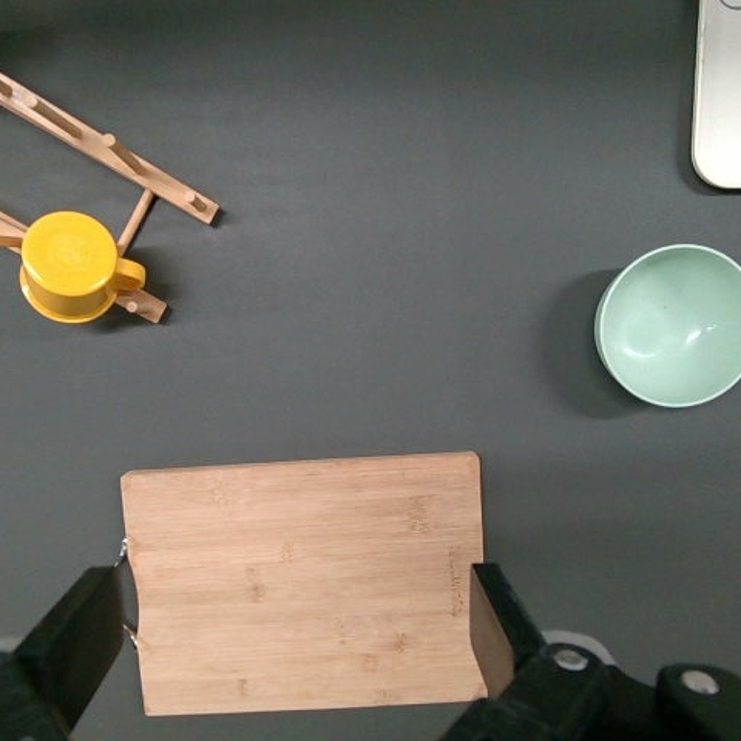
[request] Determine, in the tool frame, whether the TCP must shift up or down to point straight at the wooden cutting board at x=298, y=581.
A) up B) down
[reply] B) down
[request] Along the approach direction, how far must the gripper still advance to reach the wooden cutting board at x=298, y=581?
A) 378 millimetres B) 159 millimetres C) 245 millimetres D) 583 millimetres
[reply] A) 378 millimetres
